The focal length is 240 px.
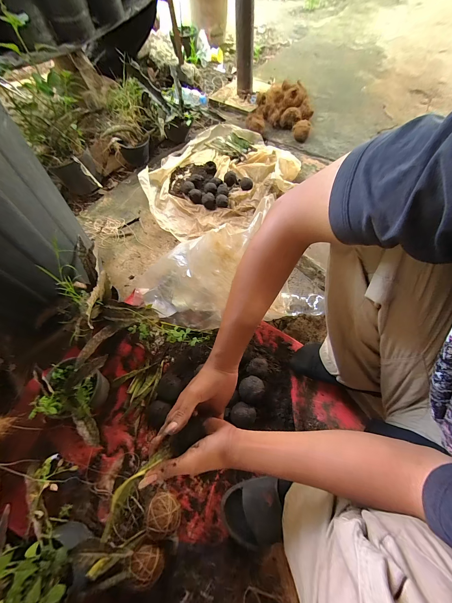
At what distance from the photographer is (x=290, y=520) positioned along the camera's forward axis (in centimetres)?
39.5

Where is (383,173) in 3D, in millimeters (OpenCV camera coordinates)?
(131, -107, 202)

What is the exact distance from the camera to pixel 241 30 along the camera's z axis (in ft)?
3.618

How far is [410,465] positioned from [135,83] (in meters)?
1.443

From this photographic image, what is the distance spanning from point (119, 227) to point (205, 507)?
916 millimetres

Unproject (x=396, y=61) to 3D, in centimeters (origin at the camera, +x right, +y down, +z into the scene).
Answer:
(101.2, -141.8, 144.0)

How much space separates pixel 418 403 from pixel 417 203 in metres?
0.330

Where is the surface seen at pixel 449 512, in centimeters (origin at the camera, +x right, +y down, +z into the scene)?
(20.0, 18.8, 21.8)

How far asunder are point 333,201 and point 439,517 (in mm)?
312

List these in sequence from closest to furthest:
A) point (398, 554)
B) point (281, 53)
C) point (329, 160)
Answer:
point (398, 554), point (329, 160), point (281, 53)

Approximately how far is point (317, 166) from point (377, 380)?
952 mm

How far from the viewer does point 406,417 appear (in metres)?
0.380

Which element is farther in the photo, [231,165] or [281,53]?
[281,53]

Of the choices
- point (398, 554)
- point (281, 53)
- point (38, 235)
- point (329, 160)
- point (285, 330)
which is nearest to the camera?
point (398, 554)

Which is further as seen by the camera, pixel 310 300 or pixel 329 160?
pixel 329 160

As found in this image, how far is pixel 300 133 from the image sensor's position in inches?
43.61

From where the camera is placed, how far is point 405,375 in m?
0.353

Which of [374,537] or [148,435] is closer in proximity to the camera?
[374,537]

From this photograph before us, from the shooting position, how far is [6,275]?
1.739ft

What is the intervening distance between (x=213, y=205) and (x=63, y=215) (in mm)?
511

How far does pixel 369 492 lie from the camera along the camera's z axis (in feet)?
0.918

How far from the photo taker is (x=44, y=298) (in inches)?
24.62

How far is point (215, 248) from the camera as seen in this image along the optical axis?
20.12 inches
